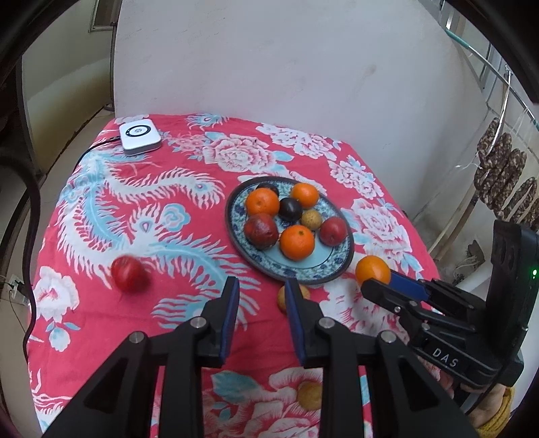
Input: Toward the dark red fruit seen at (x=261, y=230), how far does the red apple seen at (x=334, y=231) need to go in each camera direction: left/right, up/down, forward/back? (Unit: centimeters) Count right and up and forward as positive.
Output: (-8, 0, -3)
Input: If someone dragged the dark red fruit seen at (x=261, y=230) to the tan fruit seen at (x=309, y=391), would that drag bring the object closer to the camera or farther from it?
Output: closer
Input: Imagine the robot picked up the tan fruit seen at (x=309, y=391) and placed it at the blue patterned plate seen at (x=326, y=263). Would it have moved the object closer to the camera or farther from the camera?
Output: farther
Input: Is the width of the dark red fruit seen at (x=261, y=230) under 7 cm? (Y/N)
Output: Y.
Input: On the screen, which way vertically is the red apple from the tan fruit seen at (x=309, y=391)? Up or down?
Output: up
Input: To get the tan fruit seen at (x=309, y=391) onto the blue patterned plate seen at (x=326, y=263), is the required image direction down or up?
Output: up
